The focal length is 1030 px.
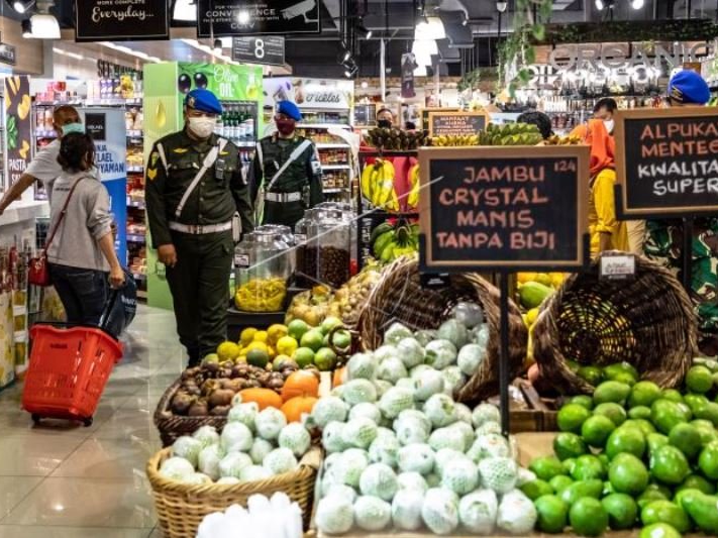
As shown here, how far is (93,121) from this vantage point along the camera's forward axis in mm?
9635

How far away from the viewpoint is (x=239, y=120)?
11.2 m

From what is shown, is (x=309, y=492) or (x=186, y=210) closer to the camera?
(x=309, y=492)

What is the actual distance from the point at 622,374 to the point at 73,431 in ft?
12.9

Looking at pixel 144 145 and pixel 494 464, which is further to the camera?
pixel 144 145

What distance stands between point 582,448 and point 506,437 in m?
0.21

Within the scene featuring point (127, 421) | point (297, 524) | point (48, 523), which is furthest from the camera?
point (127, 421)

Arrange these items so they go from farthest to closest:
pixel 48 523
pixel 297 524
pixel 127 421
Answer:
pixel 127 421, pixel 48 523, pixel 297 524

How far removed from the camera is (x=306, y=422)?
117 inches

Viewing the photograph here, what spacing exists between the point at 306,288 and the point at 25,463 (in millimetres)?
1867

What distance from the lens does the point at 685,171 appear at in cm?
325

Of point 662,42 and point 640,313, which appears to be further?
point 662,42

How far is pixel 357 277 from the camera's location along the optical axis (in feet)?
17.8

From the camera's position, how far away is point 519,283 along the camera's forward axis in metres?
4.76

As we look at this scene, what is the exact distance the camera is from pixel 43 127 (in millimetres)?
11666

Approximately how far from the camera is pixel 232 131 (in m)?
11.1

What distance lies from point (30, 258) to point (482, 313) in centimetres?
469

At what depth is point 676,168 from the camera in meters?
3.25

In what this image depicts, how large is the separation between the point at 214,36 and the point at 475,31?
1951 centimetres

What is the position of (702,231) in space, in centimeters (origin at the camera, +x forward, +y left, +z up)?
(617, -204, 22)

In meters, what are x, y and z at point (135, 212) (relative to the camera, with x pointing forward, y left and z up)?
(11.39, 2.46, 0.62)

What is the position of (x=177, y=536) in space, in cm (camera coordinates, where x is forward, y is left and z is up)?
(277, 49, -72)

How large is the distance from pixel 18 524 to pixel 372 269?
7.13 ft
